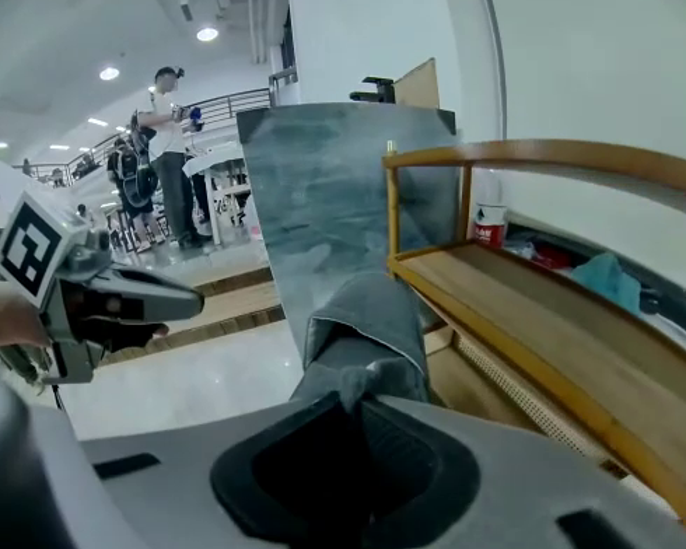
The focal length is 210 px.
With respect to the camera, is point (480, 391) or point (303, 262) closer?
point (303, 262)

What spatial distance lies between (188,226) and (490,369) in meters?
2.506

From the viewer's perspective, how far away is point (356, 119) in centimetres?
39.0

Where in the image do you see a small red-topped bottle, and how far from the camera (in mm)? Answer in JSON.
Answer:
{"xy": [490, 227], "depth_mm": 517}

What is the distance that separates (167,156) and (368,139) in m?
2.085

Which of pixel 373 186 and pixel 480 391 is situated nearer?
pixel 373 186

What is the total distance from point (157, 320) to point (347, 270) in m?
0.411

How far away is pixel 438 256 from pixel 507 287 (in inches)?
7.20

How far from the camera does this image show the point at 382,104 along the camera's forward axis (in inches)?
15.34

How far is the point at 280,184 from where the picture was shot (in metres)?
0.401

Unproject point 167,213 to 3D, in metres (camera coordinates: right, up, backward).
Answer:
(-1.669, 0.602, -1.662)

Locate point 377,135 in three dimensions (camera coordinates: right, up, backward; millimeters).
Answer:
(72, 303, -414)

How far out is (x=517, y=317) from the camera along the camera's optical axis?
0.950 ft

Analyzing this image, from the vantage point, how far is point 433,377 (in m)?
0.626

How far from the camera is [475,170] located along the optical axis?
1.739 feet

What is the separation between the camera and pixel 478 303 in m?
0.339

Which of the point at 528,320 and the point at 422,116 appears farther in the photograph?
the point at 422,116

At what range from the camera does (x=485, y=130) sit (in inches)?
18.50
